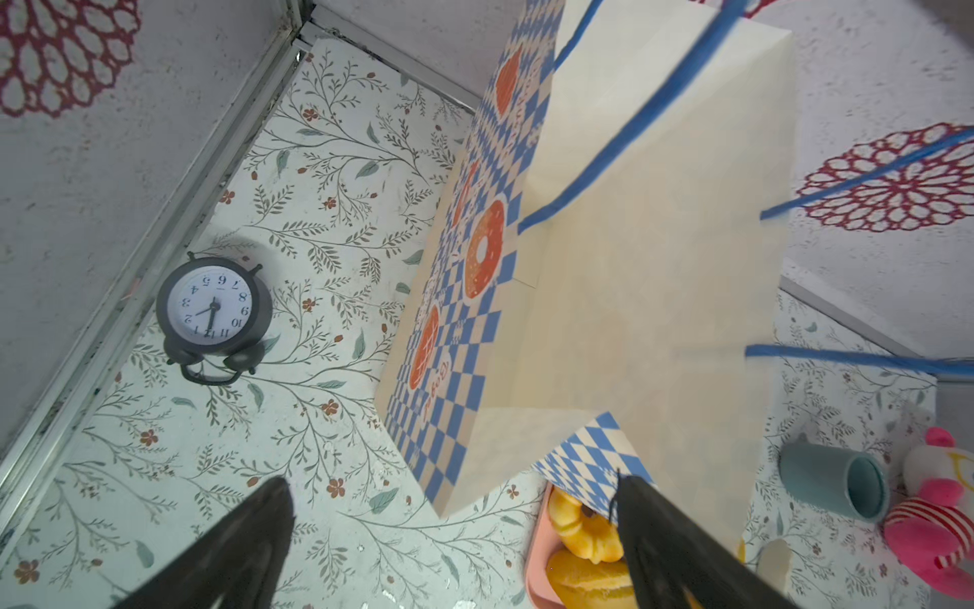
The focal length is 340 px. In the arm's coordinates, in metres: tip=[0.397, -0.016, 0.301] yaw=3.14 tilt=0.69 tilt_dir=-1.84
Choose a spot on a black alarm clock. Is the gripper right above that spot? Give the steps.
Black alarm clock: pixel (214, 299)
Where the gripper would land: (432, 462)
Gap right in the image ≈ -0.176 m
Gap up in the image ≈ 0.100 m
Image right, in the arm's axes = (cos(yaw), sin(yaw)) = (cos(3.14), sin(3.14)) = (-1.000, 0.002)
Image up, in the arm's axes = (-sin(yaw), cos(yaw)) = (-0.002, -1.000)
Move = gap right × image right + gap up × image up = -0.176 × (-1.000, 0.002) + 0.100 × (-0.002, -1.000) = (0.176, -0.100) m
Target = tip + move = (0.397, -0.016) + (0.176, -0.100) = (0.573, -0.116) m
Distance to move = √(0.176² + (-0.100)²) = 0.202 m
Lined up (within 0.02 m)? 0.202 ≥ 0.02, so no
